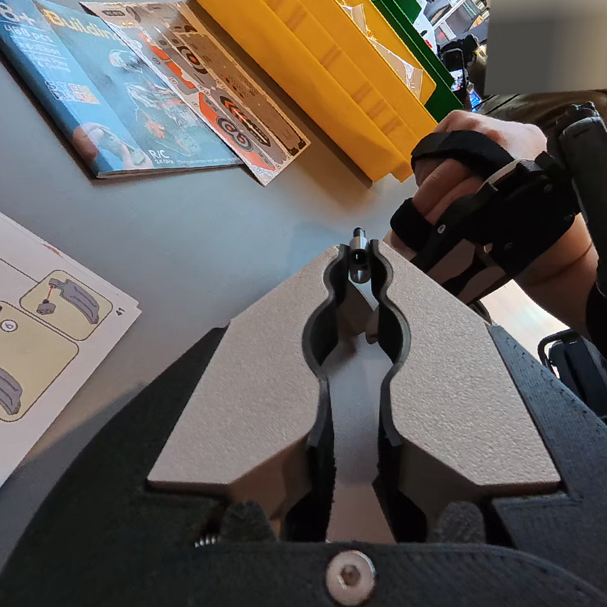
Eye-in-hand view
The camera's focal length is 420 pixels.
depth of pixel (87, 353)
The distance from the camera to pixel (87, 353) is 186 millimetres.
Which one is deeper in the image, pixel (129, 426) or pixel (156, 5)?
For pixel (156, 5) versus pixel (129, 426), the deeper object is pixel (156, 5).
closer one? pixel (242, 291) / pixel (75, 489)
Of pixel (242, 291) and pixel (75, 489), the lower depth value goes to pixel (75, 489).
Estimate depth: pixel (366, 273).
The distance from the camera to pixel (366, 273) comes out to 144 millimetres.
Estimate how far pixel (87, 353) lies from pixel (75, 489) in the physical scene.
The 3D distance between pixel (75, 489) and pixel (87, 353) comes to 126 millimetres.
How far does the camera sit from pixel (592, 313)?
The camera sees pixel (592, 313) at a depth of 370 millimetres.
